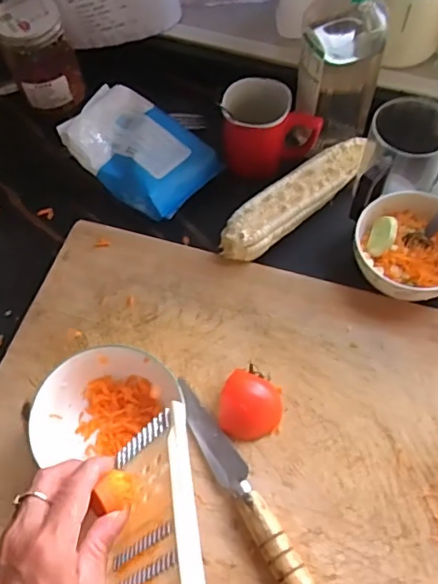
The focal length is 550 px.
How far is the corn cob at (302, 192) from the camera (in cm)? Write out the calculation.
Endpoints: (220, 254), (366, 139)
True size ~ 20.5 cm
Apparent size = sqrt((366 - 220)**2 + (254 - 139)**2) = 186 px
Distance from the camera = focal length * true size / apparent size = 550 * 20.5 / 186 = 60.6 cm
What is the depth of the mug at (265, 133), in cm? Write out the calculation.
Endpoints: (222, 127), (323, 127)
True size ~ 11.4 cm
Apparent size = 323 - 222 = 101 px
Distance from the camera = focal length * true size / apparent size = 550 * 11.4 / 101 = 62.1 cm
